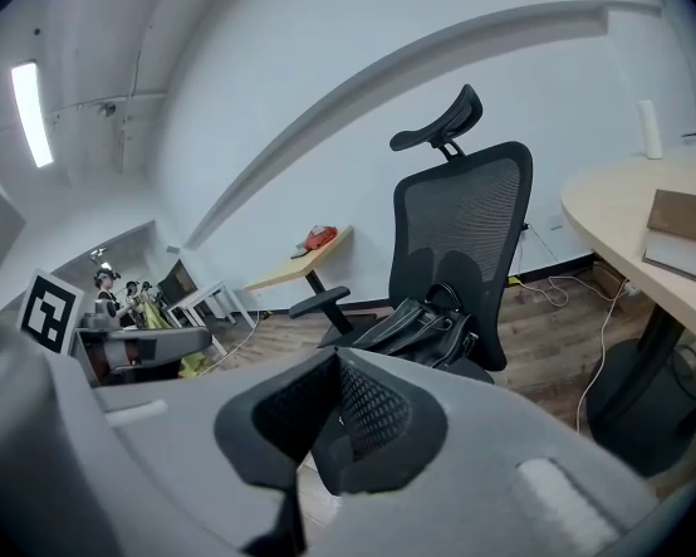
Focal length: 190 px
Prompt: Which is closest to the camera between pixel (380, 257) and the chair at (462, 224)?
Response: The nearer one is the chair at (462, 224).

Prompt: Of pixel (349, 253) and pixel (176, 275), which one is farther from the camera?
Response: It's pixel (176, 275).

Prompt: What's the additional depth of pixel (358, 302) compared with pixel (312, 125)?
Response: by 66 cm

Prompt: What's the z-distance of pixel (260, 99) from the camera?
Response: Close to 82 cm.

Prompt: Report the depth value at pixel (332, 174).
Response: Looks like 107 cm.

